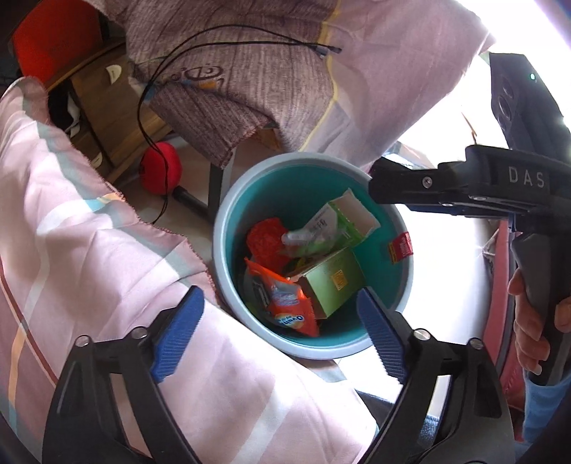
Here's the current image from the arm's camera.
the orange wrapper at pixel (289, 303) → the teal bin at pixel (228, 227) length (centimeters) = 10.9
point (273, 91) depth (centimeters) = 24.6
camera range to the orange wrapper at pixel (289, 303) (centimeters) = 24.2
